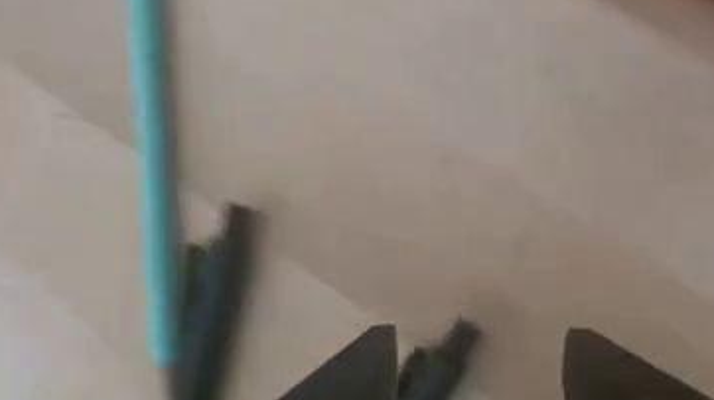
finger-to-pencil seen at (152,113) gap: 12.3 centimeters
